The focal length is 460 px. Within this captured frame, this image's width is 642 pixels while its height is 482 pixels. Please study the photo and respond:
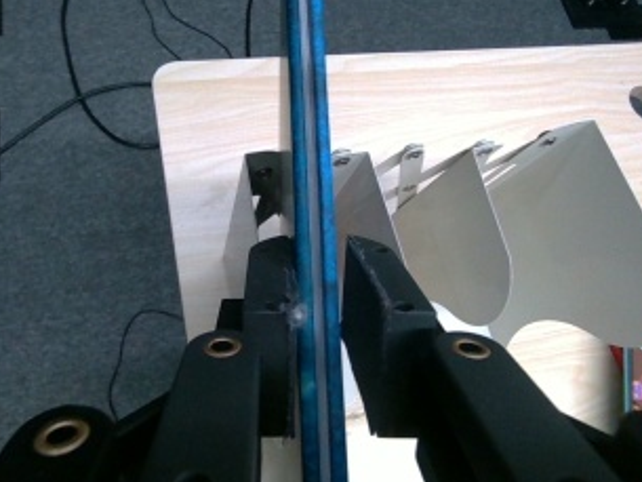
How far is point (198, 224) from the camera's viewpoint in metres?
0.37

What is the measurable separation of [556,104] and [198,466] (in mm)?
578

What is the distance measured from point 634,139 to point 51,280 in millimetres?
1003

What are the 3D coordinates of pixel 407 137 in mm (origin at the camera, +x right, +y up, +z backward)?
(83, 101, -459)

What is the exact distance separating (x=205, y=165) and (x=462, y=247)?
222mm

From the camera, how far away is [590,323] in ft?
1.04

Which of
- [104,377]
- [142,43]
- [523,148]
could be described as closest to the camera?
[523,148]

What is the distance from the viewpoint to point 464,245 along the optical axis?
0.30 m

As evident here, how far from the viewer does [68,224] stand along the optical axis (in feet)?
3.11

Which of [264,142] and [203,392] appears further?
[264,142]

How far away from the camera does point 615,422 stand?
42.3cm

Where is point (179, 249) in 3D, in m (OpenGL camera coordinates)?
(-0.115, -0.007, -0.361)

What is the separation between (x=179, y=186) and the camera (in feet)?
1.24

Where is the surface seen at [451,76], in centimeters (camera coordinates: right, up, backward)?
(13.7, 17.5, -50.0)

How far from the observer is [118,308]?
92.6cm

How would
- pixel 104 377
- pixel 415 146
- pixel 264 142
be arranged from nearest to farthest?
pixel 415 146 → pixel 264 142 → pixel 104 377

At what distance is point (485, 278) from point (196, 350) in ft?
0.82

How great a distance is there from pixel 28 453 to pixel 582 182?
0.33m

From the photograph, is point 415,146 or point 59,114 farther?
point 59,114

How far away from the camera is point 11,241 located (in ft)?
2.97

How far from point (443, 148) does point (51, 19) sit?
112.8cm

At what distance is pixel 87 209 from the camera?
0.97 metres

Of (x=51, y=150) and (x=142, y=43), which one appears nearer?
(x=51, y=150)
